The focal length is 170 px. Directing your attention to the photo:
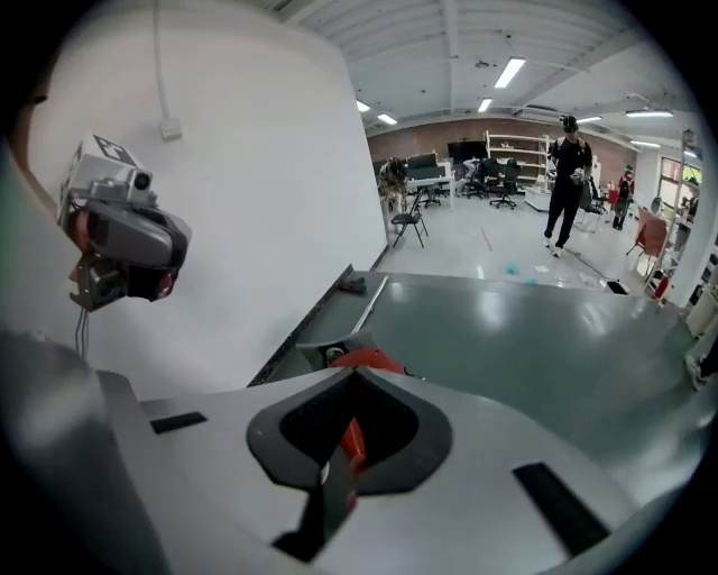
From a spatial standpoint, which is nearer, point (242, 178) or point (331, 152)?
point (242, 178)

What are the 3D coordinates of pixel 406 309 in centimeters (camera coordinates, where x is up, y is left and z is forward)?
(-17.6, -30.8, 109.3)

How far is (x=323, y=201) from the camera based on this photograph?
1216mm

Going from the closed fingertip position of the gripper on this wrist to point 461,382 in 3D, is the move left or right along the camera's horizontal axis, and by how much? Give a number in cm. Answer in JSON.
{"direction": "right", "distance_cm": 46.9}

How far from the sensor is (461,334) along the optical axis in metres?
0.834

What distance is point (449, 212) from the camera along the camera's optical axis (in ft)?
11.064

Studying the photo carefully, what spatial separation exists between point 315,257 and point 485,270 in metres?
1.753

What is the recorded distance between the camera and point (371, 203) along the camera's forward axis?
1.922 m

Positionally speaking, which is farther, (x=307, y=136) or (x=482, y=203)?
(x=482, y=203)

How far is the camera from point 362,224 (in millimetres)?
1771

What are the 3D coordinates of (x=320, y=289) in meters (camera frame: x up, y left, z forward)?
(-0.049, 0.312, 1.301)

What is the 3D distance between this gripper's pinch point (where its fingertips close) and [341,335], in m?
0.987

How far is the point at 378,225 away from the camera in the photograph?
84.25 inches

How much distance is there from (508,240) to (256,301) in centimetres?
303.3

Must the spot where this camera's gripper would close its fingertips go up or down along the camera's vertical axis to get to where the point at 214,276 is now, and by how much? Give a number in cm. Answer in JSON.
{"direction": "up", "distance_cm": 8.1}

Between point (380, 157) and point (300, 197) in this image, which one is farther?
point (380, 157)

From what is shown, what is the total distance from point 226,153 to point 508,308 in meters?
1.778

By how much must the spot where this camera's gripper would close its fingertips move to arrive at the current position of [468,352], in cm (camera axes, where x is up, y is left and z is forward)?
(-30.0, -55.8, 63.5)

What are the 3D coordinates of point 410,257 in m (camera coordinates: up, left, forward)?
(0.336, -0.666, 2.198)

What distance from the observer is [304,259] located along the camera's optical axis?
1134 mm

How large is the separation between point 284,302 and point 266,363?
1.300 ft

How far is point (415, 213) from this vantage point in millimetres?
2371

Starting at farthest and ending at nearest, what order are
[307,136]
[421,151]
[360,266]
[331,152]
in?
[421,151]
[360,266]
[331,152]
[307,136]

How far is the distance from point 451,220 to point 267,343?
349.1 centimetres

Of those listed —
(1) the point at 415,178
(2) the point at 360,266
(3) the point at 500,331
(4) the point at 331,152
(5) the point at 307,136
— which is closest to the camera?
(3) the point at 500,331

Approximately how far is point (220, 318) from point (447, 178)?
4111 millimetres

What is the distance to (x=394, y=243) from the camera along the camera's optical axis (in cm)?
257.1
